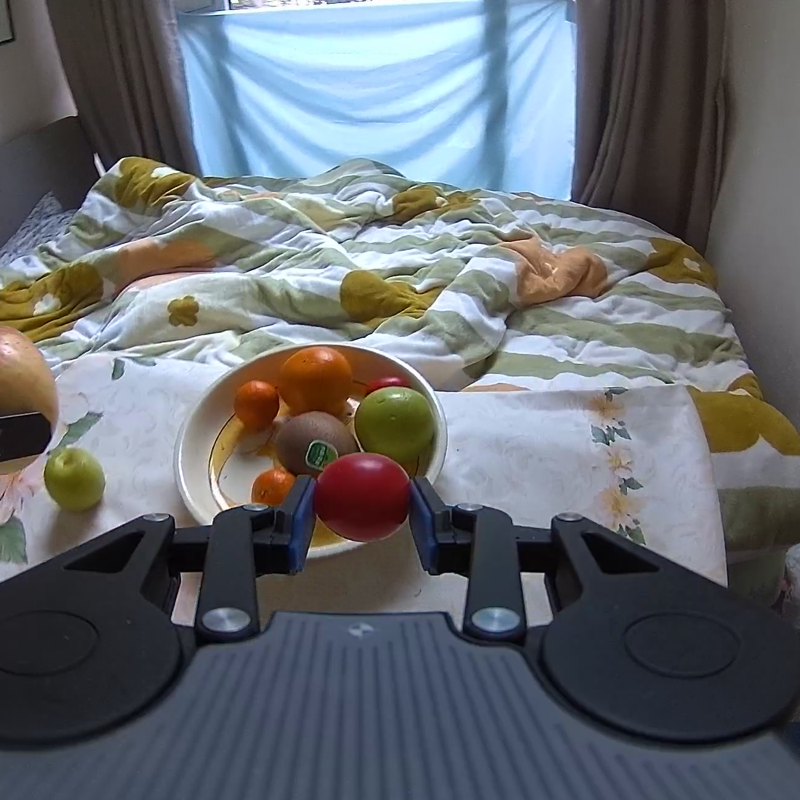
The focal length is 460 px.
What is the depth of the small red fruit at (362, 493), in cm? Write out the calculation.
Actual span ≈ 2.6 cm
Edges: (358, 541), (366, 452)
Span in the image = sqrt((366 - 358)^2 + (541 - 452)^2) = 89 px
Distance = focal length * actual span / span in the image = 460 * 2.6 / 89 = 13.4 cm
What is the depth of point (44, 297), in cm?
90.1
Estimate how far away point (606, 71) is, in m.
0.91
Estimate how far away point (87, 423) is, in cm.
39.5
